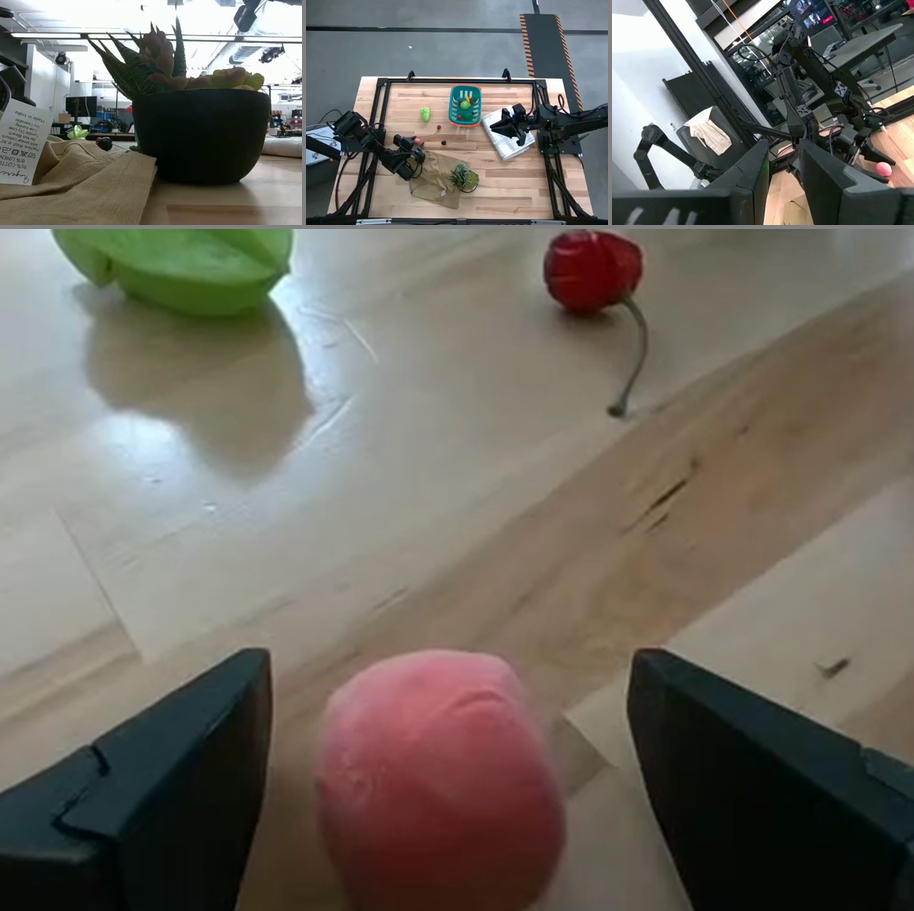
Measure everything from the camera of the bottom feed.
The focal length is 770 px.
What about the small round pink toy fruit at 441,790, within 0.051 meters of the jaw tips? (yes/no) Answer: yes
